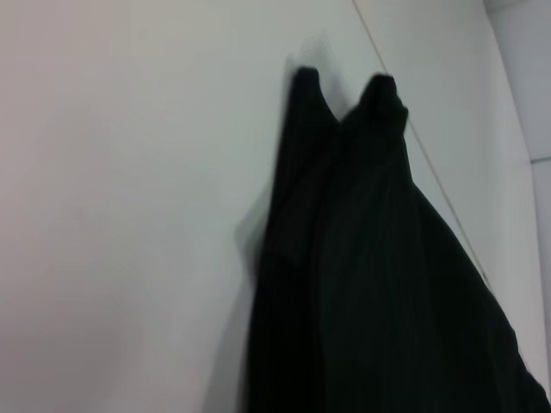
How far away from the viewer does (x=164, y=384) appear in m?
0.159

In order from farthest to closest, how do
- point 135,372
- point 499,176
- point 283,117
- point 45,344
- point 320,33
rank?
point 499,176
point 320,33
point 283,117
point 135,372
point 45,344

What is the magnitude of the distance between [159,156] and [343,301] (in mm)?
118

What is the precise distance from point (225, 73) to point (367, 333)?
0.145m

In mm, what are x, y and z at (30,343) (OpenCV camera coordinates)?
(-56, 31, 125)

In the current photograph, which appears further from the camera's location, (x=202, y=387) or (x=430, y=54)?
(x=430, y=54)

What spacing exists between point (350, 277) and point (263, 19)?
0.129 metres

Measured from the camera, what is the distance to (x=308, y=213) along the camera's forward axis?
0.739ft

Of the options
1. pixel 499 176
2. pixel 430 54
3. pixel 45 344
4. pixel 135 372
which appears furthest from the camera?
pixel 499 176

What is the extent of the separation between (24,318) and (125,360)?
0.109ft

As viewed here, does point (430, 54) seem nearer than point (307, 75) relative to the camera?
No

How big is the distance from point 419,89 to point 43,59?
15.28 inches

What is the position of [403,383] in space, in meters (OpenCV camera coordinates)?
(0.076, 0.099, 0.300)

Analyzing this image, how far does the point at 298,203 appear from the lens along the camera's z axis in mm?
224

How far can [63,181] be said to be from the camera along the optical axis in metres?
0.139

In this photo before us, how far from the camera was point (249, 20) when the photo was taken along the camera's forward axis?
23.5 centimetres

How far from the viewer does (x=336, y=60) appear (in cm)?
31.5

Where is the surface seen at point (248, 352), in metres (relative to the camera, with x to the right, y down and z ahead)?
(-0.008, 0.053, 0.197)

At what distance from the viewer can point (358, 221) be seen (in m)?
0.258

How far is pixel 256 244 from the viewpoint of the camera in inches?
8.37

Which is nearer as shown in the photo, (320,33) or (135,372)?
(135,372)

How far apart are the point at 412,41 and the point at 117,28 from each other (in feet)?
1.206

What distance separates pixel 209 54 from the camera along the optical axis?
20.5 cm
